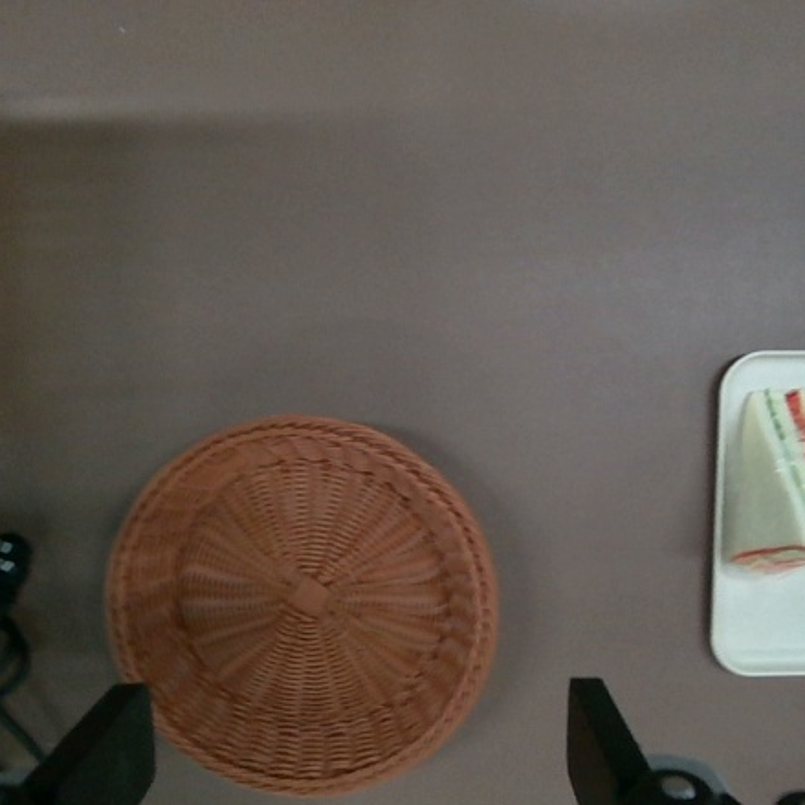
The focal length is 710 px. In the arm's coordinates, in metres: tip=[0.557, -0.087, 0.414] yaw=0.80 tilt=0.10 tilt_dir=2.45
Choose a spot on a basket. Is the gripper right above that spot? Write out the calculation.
Basket: pixel (305, 591)
Going straight down, the gripper lands at: (439, 490)
Error right in the image ≈ -0.111 m
Error up in the image ≈ -0.085 m
Image right, in the arm's axes = (cos(yaw), sin(yaw)) = (cos(0.80), sin(0.80)) = (0.697, 0.717)
Image up, in the arm's axes = (-sin(yaw), cos(yaw)) = (-0.717, 0.697)
Move = error right · image right + error up · image up = -0.111 · (0.697, 0.717) + (-0.085) · (-0.717, 0.697) = (-0.016, -0.139) m
Target = tip + move = (0.557, -0.087) + (-0.016, -0.139) = (0.541, -0.226) m
Length of the move = √((-0.016)² + (-0.139)²) = 0.140 m
Lined up (within 0.02 m)? 0.140 ≥ 0.02, so no
